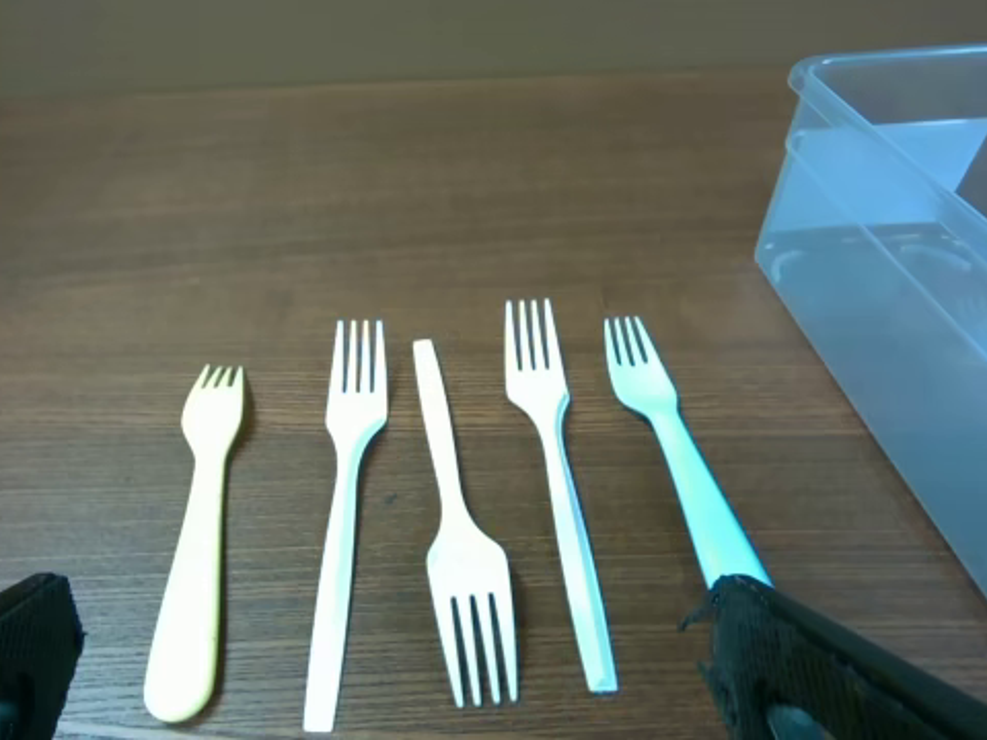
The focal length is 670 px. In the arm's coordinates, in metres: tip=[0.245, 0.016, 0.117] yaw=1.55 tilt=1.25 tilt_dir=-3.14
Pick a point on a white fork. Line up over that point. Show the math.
White fork: at (535, 377)
Where the gripper would land: below the picture
Offset right in the picture ~ 0.055 m
Offset up in the picture ~ 0.170 m
Picture right, in the arm's axes = (cos(yaw), sin(yaw)) = (cos(1.55), sin(1.55)) = (0.021, 1.000)
Picture up, in the arm's axes = (-sin(yaw), cos(yaw)) = (-1.000, 0.021)
Move = offset right * picture right + offset up * picture up = 0.055 * (0.021, 1.000) + 0.170 * (-1.000, 0.021) = (-0.169, 0.059) m
Goal = tip + move = (0.245, 0.016) + (-0.169, 0.059) = (0.076, 0.075) m
Distance to move = sqrt((-0.169)**2 + 0.059**2) = 0.179 m
Lined up before moving (within 0.02 m)? 0.179 >= 0.02, so no
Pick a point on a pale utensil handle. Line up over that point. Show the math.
Pale utensil handle: at (184, 648)
Where the gripper would land: below the picture
Offset right in the picture ~ -0.078 m
Offset up in the picture ~ 0.049 m
Picture right, in the arm's axes = (cos(yaw), sin(yaw)) = (cos(1.55), sin(1.55)) = (0.021, 1.000)
Picture up, in the arm's axes = (-sin(yaw), cos(yaw)) = (-1.000, 0.021)
Move = offset right * picture right + offset up * picture up = -0.078 * (0.021, 1.000) + 0.049 * (-1.000, 0.021) = (-0.051, -0.077) m
Goal = tip + move = (0.245, 0.016) + (-0.051, -0.077) = (0.194, -0.061) m
Distance to move = sqrt((-0.051)**2 + (-0.077)**2) = 0.092 m
Lined up before moving (within 0.02 m)? 0.092 >= 0.02, so no
